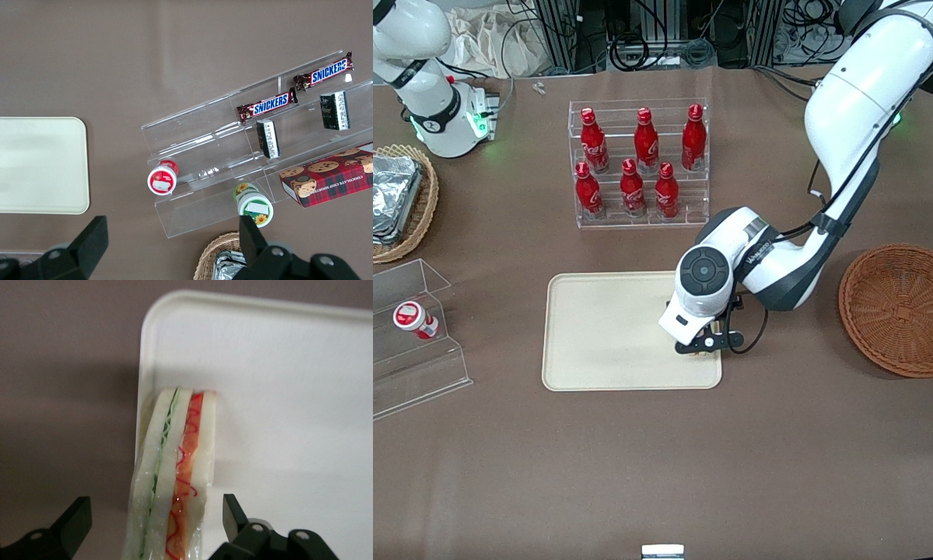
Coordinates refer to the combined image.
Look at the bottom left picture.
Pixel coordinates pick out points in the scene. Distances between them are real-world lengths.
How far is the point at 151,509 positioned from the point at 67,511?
4.6 cm

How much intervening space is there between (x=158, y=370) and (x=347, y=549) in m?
0.271

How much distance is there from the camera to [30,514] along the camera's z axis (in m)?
0.244

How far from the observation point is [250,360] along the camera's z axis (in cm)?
19.4

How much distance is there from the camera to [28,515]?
244 millimetres

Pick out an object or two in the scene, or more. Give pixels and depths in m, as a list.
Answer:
- cream tray (280, 396): 0.202 m
- sandwich (175, 473): 0.141 m

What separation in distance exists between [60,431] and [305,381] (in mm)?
230

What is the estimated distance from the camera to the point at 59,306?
7.31 inches

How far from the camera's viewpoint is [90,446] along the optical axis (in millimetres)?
218

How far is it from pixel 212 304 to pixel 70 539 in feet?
0.616

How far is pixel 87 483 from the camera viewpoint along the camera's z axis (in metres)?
0.231

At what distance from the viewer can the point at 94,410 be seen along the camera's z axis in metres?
0.209

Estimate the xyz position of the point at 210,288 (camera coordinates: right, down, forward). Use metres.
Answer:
(0.017, -0.107, 0.178)

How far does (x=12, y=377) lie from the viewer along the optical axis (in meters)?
0.203

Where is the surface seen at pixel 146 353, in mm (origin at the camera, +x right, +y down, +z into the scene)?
(-36, -59, 193)

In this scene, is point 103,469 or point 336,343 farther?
point 103,469
